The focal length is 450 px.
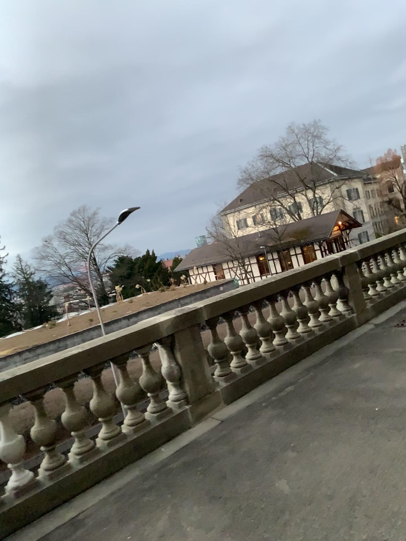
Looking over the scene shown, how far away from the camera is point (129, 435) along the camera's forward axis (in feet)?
12.7

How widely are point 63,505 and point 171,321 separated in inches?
68.6

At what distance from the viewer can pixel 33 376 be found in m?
3.40

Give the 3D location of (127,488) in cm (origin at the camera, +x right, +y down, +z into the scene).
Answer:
(-56, 168, 336)

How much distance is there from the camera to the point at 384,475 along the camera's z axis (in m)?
2.63

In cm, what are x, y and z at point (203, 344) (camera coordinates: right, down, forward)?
(1, 82, 460)

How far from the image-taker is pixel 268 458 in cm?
321

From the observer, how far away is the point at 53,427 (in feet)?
11.5

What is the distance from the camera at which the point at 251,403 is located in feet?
14.6

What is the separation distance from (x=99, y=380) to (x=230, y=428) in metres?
1.23

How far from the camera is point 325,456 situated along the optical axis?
302cm

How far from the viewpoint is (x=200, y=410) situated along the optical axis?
440cm

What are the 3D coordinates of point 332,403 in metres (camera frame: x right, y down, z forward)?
(1.12, 1.20, 3.87)

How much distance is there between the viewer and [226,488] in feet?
9.73

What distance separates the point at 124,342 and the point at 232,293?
1423 millimetres

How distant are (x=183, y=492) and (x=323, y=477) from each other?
954mm
